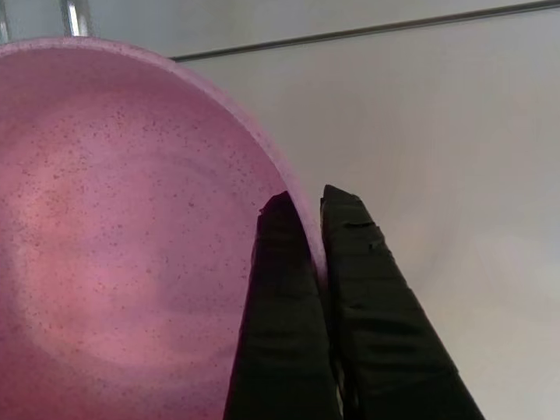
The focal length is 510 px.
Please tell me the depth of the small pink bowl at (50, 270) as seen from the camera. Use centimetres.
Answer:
17.8
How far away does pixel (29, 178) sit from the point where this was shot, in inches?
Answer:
6.7
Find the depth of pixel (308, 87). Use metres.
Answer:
0.219
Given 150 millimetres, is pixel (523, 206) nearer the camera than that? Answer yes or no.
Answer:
no
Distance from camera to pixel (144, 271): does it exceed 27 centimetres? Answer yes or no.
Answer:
no
